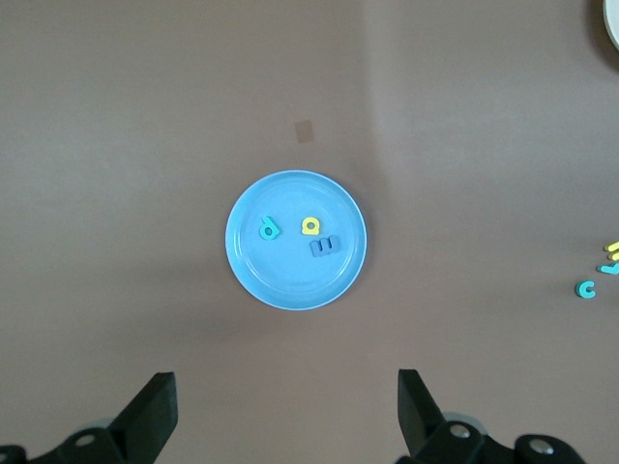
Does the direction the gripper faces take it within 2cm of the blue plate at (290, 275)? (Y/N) N.
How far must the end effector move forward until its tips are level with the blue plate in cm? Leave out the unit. 38
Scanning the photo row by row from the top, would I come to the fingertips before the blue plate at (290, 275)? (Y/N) N.
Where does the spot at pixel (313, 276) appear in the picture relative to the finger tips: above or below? Above.
